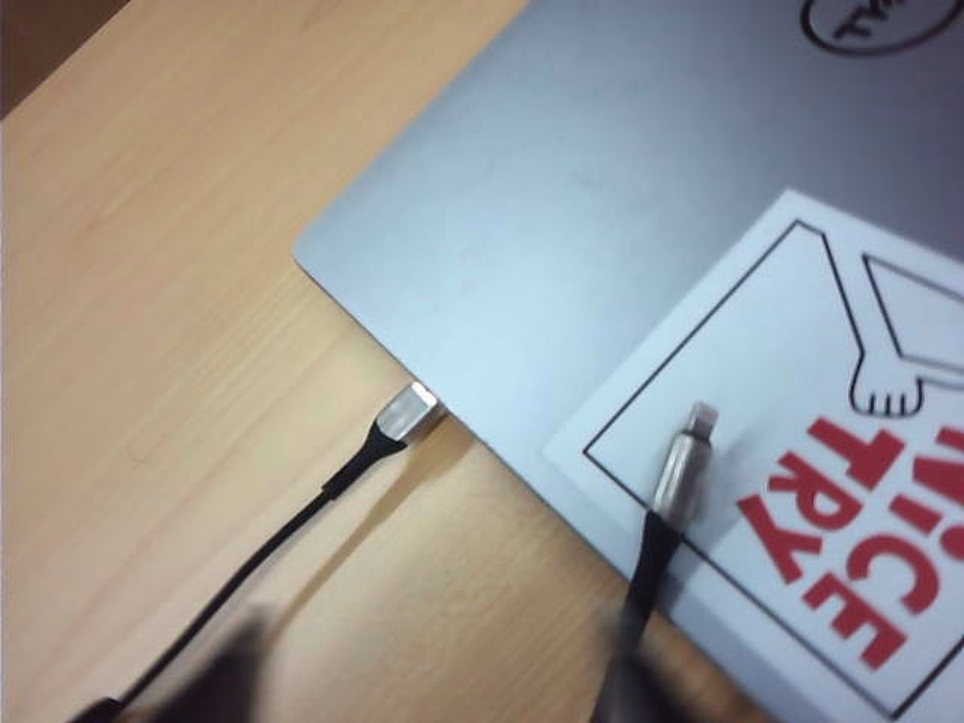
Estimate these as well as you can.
- In a Ken Burns effect going from the Dell logo at (x=841, y=26) to the silver laptop at (x=509, y=249), does the view drift left or right?
- Left
- Suppose a robot labels objects in order along a horizontal pass, and the Dell logo at (x=841, y=26) gets a later label than the silver laptop at (x=509, y=249). Did it start at the right or left?
- Left
- If this photo were rotated 180 degrees, which would then sit nearer the top edge, the Dell logo at (x=841, y=26) or the silver laptop at (x=509, y=249)?
- The silver laptop
